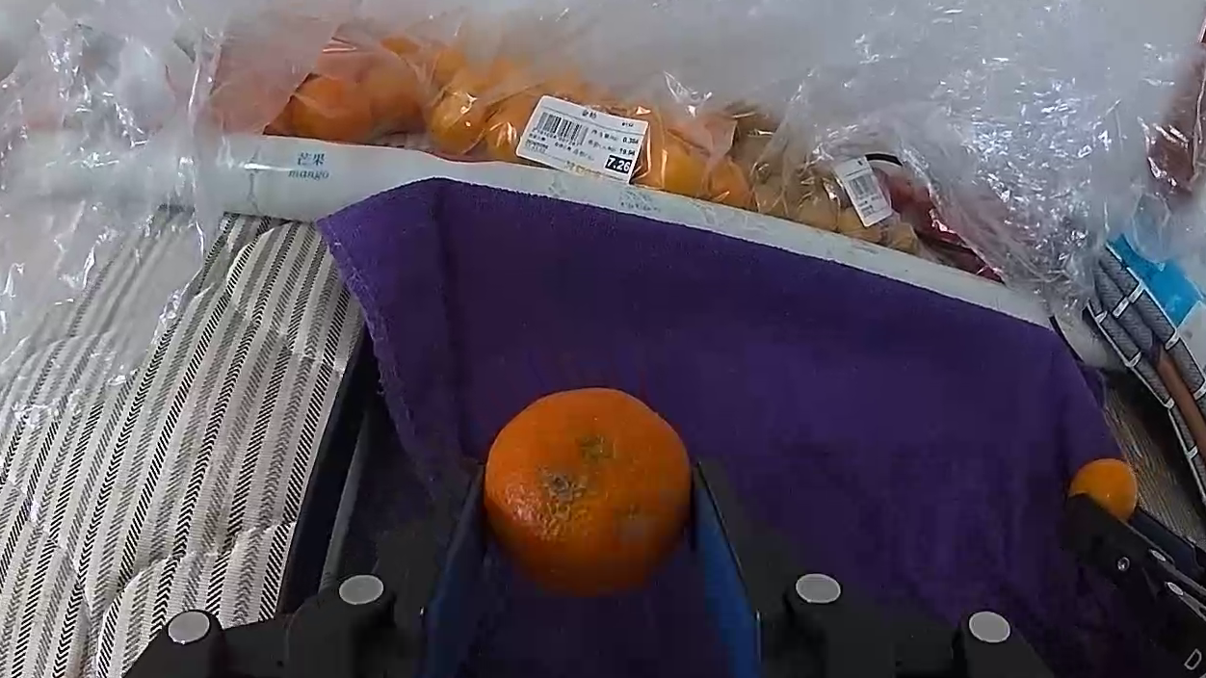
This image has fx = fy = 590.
* **the rough-skinned mandarin_width (centimetres):** 3.9
* **distance from the rough-skinned mandarin at (x=589, y=491) to the purple towel at (x=791, y=352) (centimetres):** 15.4
* **the rough-skinned mandarin/the purple towel farther from lens:** purple towel
